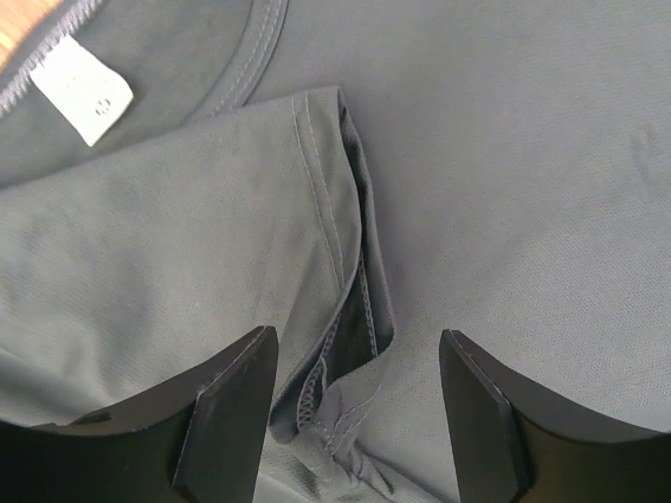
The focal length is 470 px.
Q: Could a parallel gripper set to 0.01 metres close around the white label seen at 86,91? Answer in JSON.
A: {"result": false}
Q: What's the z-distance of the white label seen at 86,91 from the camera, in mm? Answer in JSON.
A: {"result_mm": 160}
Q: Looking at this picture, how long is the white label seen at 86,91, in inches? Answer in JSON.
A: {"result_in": 1.2}
